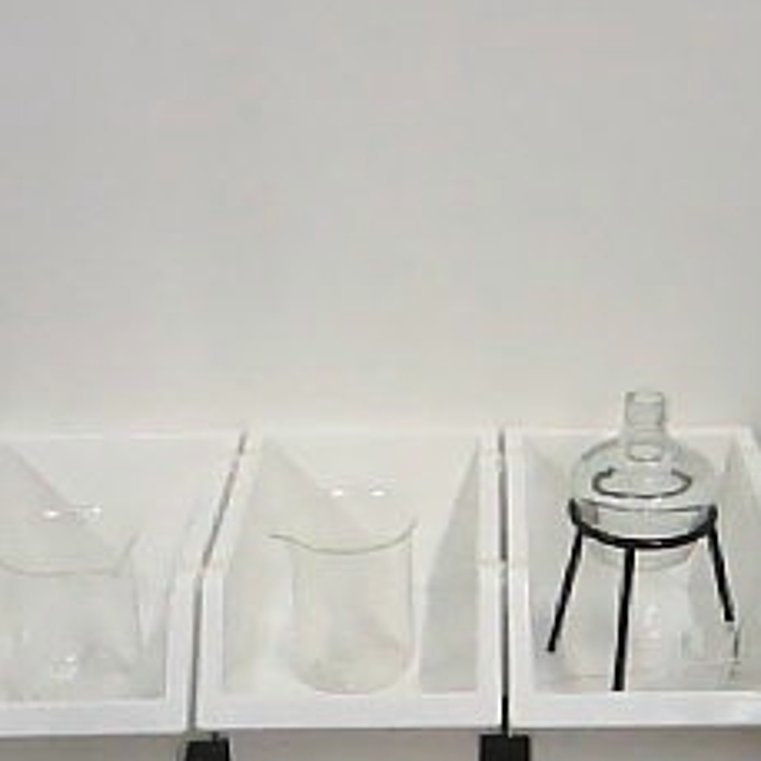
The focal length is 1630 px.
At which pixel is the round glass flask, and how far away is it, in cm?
(639, 513), 89.4 cm
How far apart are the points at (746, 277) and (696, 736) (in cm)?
28.9
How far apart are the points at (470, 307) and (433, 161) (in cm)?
9.1
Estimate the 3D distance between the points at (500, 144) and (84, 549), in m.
0.359
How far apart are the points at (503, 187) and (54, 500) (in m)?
0.337
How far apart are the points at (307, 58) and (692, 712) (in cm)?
42.1
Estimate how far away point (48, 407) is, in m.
1.001
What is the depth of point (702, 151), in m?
0.946
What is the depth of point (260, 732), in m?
0.838
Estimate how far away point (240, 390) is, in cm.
99.7
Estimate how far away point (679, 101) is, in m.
0.935
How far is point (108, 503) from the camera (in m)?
1.004
